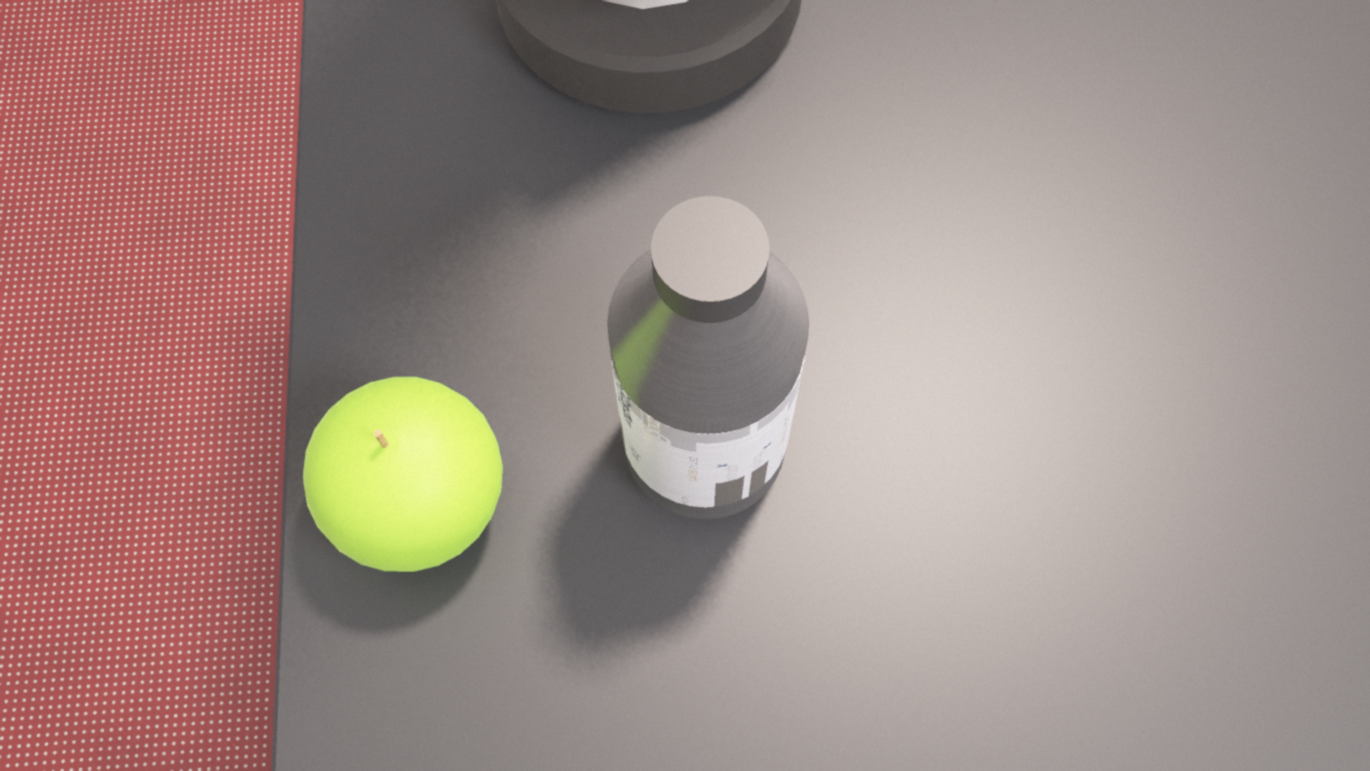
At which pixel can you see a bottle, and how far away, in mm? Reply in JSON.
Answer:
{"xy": [707, 359], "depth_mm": 351}

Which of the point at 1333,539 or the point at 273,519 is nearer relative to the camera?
the point at 1333,539

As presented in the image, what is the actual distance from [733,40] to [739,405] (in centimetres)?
18.7

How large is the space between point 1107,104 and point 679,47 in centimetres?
17.3

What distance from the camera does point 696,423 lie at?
369mm

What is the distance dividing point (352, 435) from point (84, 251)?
1.133 m

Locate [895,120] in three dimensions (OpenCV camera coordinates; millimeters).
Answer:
(83, -104, 518)

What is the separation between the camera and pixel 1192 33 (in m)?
0.533

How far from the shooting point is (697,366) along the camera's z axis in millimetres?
352

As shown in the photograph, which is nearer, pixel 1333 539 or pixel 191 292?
pixel 1333 539

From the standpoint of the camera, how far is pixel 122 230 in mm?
1405

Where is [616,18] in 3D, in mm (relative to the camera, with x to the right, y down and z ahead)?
(-26, -138, 495)

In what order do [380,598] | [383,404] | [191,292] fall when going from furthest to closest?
[191,292], [380,598], [383,404]

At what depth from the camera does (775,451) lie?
42.2cm

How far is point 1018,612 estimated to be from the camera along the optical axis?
0.445m

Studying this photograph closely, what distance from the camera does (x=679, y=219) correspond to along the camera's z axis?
33.6 centimetres

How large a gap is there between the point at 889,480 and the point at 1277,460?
138 mm

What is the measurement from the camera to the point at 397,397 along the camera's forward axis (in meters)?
0.416
